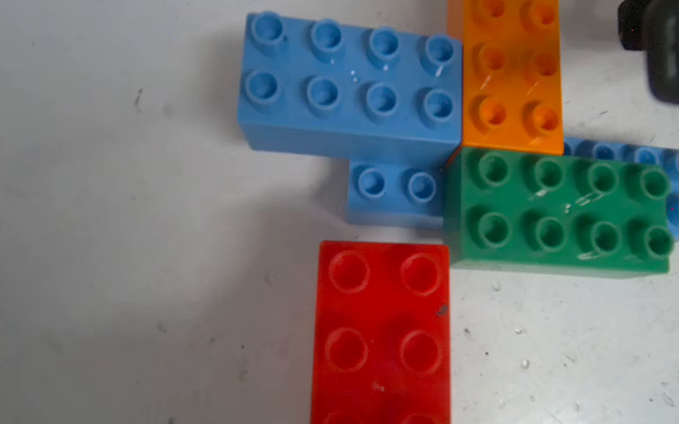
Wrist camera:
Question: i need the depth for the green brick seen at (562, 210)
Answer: Roughly 4.1 inches

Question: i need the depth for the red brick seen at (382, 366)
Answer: Roughly 3.1 inches

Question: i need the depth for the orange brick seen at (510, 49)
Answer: Roughly 4.5 inches

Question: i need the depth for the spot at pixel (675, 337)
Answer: Roughly 5.2 inches

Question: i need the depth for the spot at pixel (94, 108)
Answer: Roughly 5.9 inches

